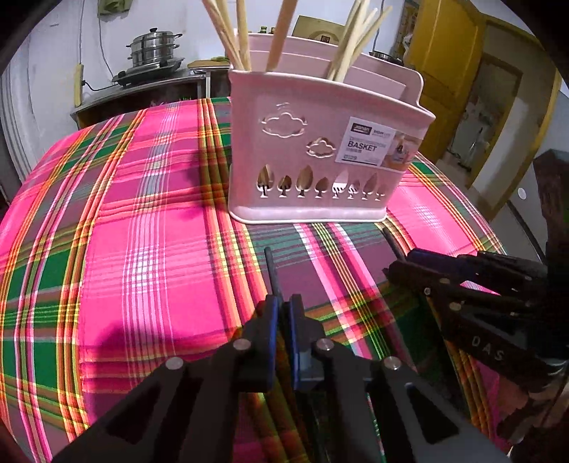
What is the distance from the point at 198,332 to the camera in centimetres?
11.1

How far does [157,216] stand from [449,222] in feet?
1.04

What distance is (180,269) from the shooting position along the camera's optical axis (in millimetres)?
133

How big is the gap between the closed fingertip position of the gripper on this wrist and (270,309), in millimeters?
27

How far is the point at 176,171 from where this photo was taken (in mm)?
199

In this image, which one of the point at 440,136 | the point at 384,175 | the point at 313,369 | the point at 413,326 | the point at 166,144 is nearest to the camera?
the point at 313,369

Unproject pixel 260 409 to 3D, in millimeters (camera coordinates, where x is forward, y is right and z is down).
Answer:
(90, -11, 85)

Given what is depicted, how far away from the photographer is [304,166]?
0.14 meters

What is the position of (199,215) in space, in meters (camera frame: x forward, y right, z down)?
(0.165, -0.065, -0.023)

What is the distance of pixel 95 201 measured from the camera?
0.522 feet

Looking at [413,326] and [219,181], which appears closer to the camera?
[413,326]

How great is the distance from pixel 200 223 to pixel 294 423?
0.15 metres

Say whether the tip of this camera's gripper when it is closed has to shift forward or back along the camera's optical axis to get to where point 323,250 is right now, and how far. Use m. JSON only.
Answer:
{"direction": "forward", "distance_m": 0.029}

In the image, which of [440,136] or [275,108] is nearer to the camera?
[275,108]

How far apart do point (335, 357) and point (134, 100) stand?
1319mm

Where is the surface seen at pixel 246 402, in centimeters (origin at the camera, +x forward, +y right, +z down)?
(9.2, -1.8, 8.2)

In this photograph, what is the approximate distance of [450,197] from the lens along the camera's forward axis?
255 mm

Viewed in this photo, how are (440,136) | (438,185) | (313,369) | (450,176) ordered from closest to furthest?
(313,369) → (438,185) → (440,136) → (450,176)

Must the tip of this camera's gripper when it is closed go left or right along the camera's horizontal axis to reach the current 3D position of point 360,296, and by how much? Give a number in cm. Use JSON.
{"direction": "right", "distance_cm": 5.4}

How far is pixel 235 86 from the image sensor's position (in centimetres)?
9.3

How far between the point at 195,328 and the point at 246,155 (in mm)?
108

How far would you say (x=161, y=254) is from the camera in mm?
138

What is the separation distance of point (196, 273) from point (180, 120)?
29.5 cm

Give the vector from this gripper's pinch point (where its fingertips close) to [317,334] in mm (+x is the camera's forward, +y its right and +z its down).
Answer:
(-43, 16, 4)

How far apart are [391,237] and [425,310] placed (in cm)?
7.2

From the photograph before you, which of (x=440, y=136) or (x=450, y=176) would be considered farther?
(x=450, y=176)

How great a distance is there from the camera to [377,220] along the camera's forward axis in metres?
0.19
